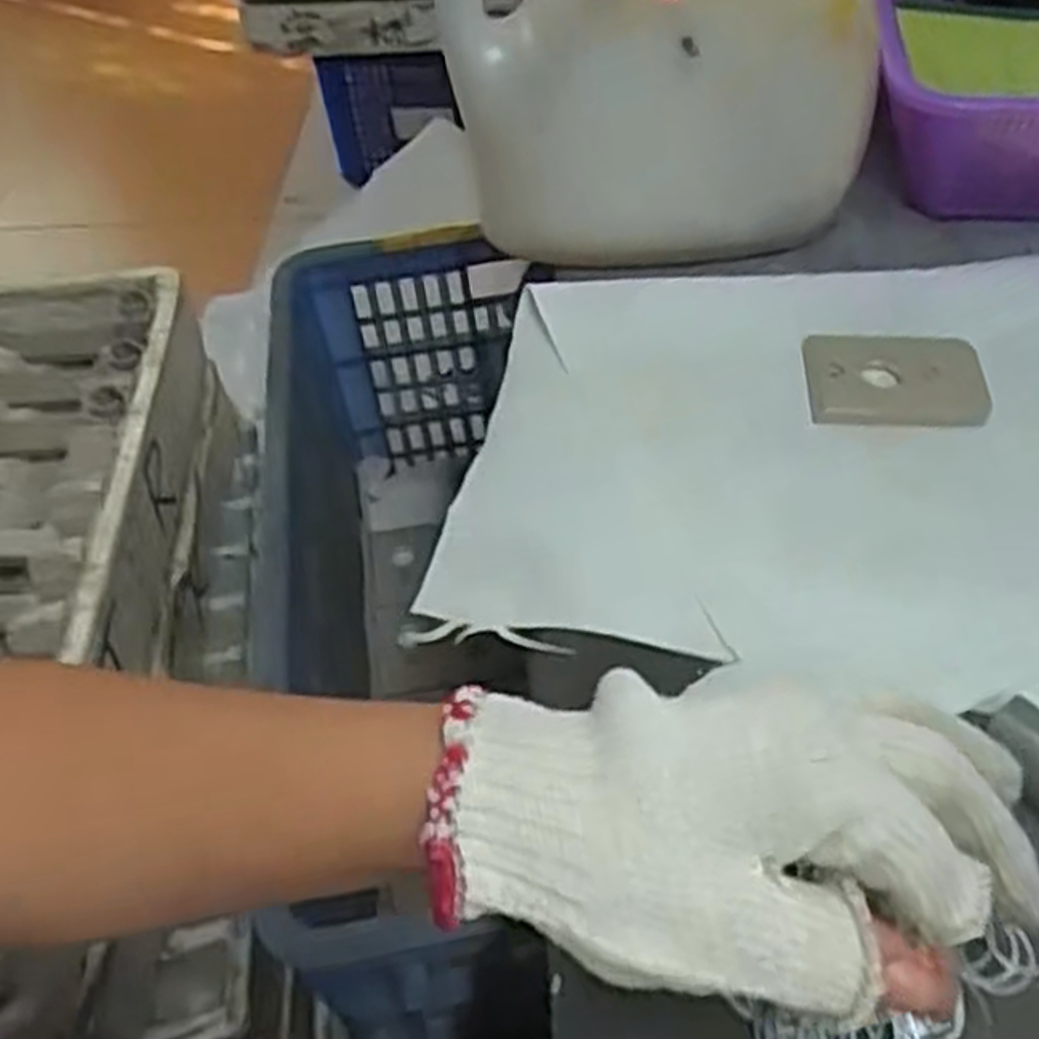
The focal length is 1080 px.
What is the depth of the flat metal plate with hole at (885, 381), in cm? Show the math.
Endpoints: (804, 378), (987, 383)
Actual size ≈ 8.2 cm
Size in pixels = √((987 − 804)² + (383 − 378)²) = 183 px
Depth = focal length × actual size / size in pixels = 1080 × 8.2 / 183 = 48.4 cm
